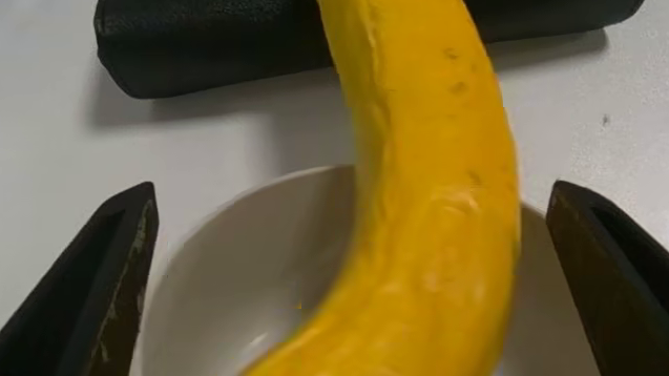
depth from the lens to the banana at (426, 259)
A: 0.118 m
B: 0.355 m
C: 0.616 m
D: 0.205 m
A: 0.118 m
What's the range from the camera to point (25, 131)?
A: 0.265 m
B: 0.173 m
A: 0.265 m
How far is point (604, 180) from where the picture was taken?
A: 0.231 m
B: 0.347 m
A: 0.231 m
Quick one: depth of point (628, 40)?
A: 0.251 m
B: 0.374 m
A: 0.251 m
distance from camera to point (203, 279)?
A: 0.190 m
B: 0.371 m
A: 0.190 m
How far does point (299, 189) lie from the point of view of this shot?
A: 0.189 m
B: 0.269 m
A: 0.189 m
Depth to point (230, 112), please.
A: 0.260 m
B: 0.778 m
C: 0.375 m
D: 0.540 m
A: 0.260 m
